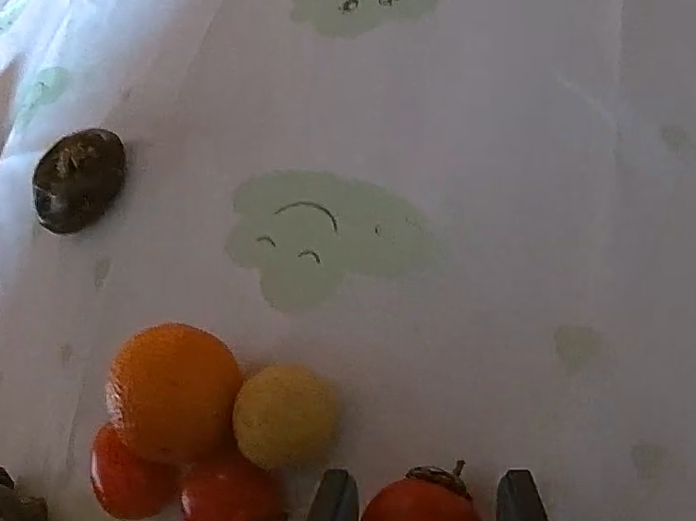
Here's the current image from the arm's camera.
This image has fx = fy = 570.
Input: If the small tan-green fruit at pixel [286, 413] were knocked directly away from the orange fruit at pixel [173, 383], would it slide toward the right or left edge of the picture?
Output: Right
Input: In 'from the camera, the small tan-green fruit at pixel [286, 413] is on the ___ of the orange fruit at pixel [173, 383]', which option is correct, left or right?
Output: Right
